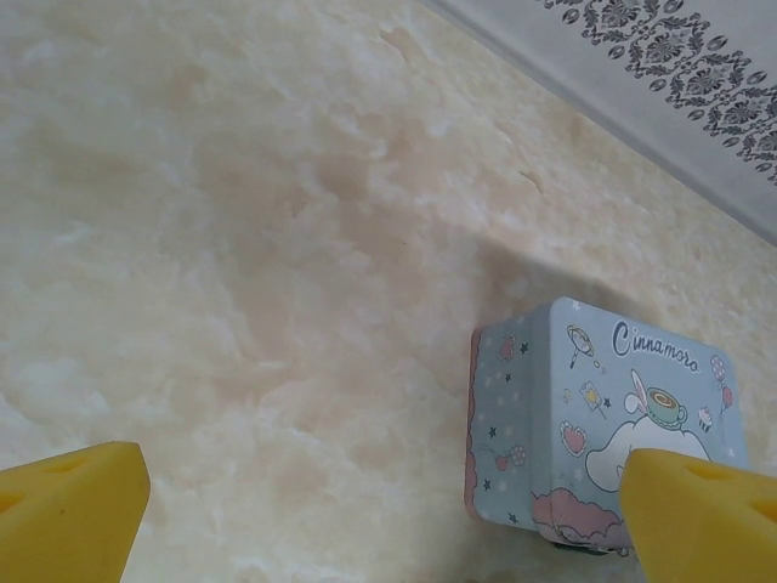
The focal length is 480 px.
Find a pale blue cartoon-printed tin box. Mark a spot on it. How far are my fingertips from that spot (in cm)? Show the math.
Where the fingertips would meet: at (384, 469), depth ≈ 9.4 cm
Pale blue cartoon-printed tin box: at (571, 413), depth ≈ 25.0 cm
Ahead = object depth - fingertip depth = 25.0 - 9.4 = 15.6 cm
Right of the fingertips ≈ 9.9 cm
Down from the fingertips ≈ 2.8 cm
Straight-line distance = √(ahead² + right² + down²) = √(15.6² + 9.9² + 2.8²) = 18.7 cm
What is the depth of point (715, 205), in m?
0.55
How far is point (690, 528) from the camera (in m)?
0.07
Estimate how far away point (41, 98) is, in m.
0.25
